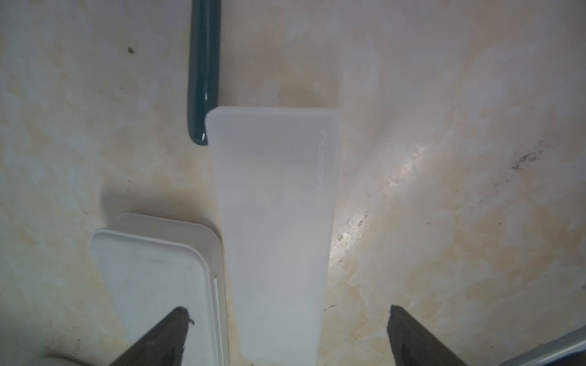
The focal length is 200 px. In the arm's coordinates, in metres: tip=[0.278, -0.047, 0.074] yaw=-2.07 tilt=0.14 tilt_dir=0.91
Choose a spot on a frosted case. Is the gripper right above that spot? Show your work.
Frosted case: at (276, 206)
Going straight down, the gripper lands at: (302, 228)
Error right in the image ≈ -0.019 m
Error up in the image ≈ 0.016 m
Image right, in the arm's axes = (cos(yaw), sin(yaw)) = (cos(-2.07), sin(-2.07)) = (-0.479, -0.878)
Image up, in the arm's axes = (-sin(yaw), cos(yaw)) = (0.878, -0.479)
Move = error right · image right + error up · image up = -0.019 · (-0.479, -0.878) + 0.016 · (0.878, -0.479) = (0.023, 0.009) m
Goal = tip + move = (0.278, -0.047) + (0.023, 0.009) = (0.301, -0.038) m
Length of the move = √(0.023² + 0.009²) = 0.025 m
Lined up (within 0.02 m)? 0.025 ≥ 0.02, so no
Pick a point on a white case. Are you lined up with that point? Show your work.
White case: at (152, 272)
Going straight down, the gripper lands at: (302, 228)
Error right in the image ≈ -0.108 m
Error up in the image ≈ -0.029 m
Image right, in the arm's axes = (cos(yaw), sin(yaw)) = (cos(-2.07), sin(-2.07)) = (-0.479, -0.878)
Image up, in the arm's axes = (-sin(yaw), cos(yaw)) = (0.878, -0.479)
Move = error right · image right + error up · image up = -0.108 · (-0.479, -0.878) + (-0.029) · (0.878, -0.479) = (0.026, 0.109) m
Goal = tip + move = (0.278, -0.047) + (0.026, 0.109) = (0.304, 0.062) m
Length of the move = √(0.026² + 0.109²) = 0.112 m
Lined up (within 0.02 m)? 0.112 ≥ 0.02, so no
